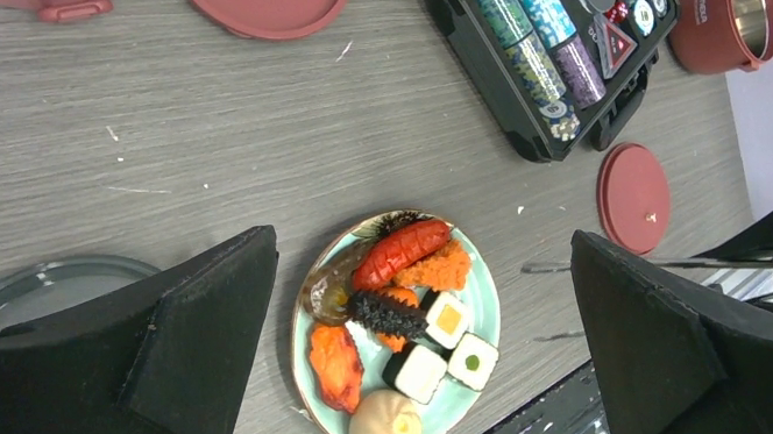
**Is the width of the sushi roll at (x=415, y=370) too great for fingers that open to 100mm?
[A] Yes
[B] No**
B

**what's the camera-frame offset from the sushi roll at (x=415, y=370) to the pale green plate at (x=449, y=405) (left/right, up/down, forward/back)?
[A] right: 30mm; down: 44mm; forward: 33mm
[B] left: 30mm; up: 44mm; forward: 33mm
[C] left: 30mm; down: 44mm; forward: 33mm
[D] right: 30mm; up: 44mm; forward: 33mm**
A

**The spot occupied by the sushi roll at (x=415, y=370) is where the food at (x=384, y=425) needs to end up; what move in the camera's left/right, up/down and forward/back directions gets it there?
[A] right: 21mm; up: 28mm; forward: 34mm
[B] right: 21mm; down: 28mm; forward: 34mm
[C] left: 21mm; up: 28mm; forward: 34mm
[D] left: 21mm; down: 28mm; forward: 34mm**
A

